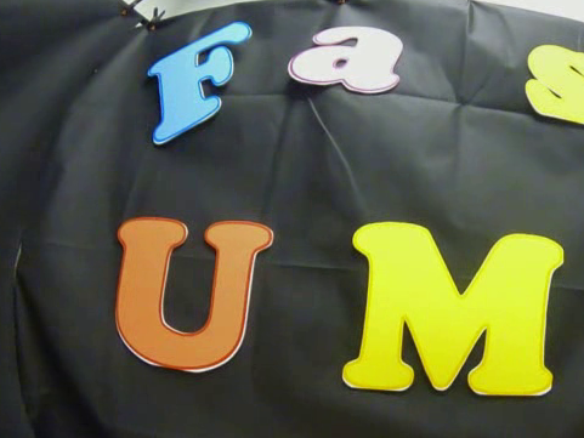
The distance between the camera and point (554, 398) comes out to 0.419 metres.
Point (222, 348) lies at roughly 0.573 metres from the camera.
Point (282, 307) lies at roughly 0.570 metres from the camera.
In camera coordinates, point (495, 77) has a depth of 0.604 metres.
Along the camera's viewing axis, point (461, 174) is 0.569 metres out.
The range from the camera to point (313, 318) is 0.553 metres.
In camera coordinates, point (351, 137) has a depth of 0.623 metres.
